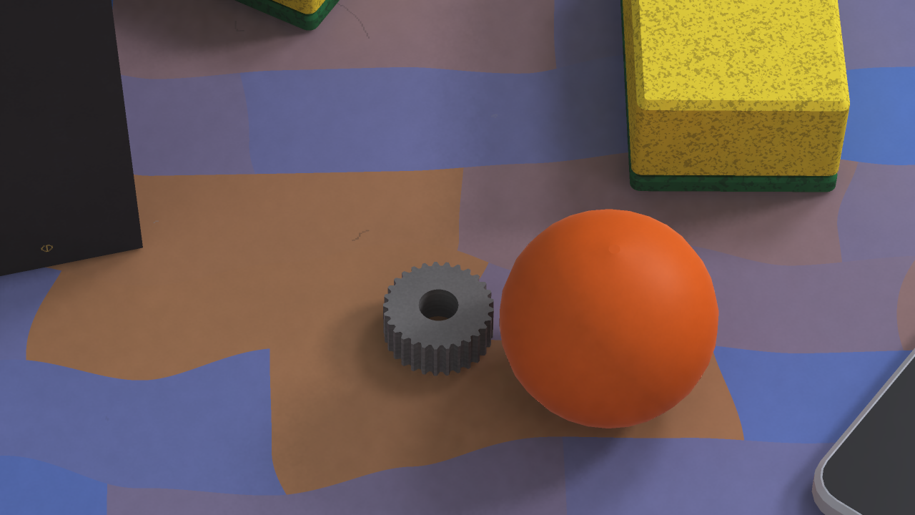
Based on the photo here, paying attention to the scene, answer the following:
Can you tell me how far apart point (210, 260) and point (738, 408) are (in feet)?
0.496

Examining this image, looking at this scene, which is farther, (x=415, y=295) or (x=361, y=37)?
(x=361, y=37)

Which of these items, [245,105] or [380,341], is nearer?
[380,341]

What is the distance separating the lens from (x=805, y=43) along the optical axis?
2.506 ft

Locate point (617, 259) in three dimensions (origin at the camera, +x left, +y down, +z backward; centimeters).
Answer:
(-4.0, 0.0, -69.0)

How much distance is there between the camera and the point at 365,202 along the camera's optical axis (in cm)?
77.5

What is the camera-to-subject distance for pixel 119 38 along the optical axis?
81.4 centimetres

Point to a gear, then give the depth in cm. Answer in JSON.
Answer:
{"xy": [437, 336], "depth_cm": 73.1}

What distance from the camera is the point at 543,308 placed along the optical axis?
692 millimetres

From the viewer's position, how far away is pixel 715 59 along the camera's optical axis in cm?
76.0

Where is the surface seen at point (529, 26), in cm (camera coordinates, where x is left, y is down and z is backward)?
(-2.1, -6.9, -81.8)

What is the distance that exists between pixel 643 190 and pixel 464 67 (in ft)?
0.229

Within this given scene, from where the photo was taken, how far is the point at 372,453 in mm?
721

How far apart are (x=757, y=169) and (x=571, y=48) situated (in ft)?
0.248

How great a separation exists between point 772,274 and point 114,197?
0.181m

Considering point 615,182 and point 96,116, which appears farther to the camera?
point 615,182

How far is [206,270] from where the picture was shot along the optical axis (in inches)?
29.90

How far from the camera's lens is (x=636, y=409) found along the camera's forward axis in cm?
69.8
